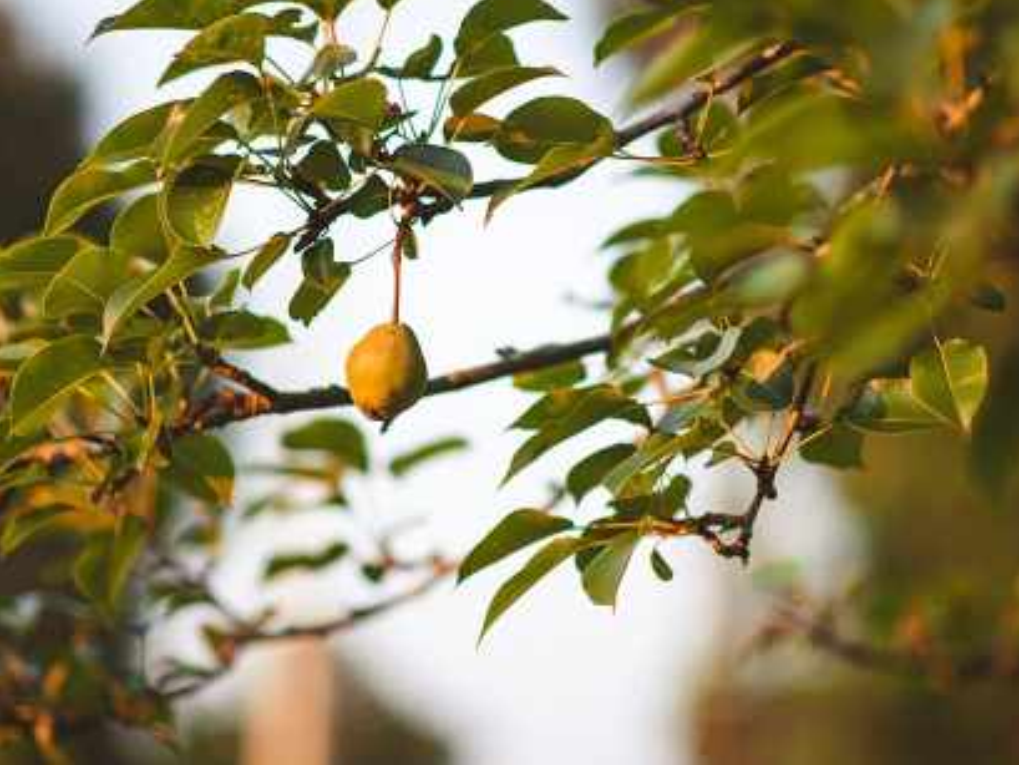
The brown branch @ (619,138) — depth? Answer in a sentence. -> The brown branch @ (619,138) sits 0.859 m from the camera.
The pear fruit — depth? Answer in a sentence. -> The pear fruit sits 0.883 m from the camera.
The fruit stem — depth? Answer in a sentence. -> The fruit stem sits 0.882 m from the camera.
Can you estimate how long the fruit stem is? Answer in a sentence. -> The longest measurement of the fruit stem is around 0.038 m.
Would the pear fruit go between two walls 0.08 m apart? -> Yes.
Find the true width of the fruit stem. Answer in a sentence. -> The estimated width of the fruit stem is 0.003 m.
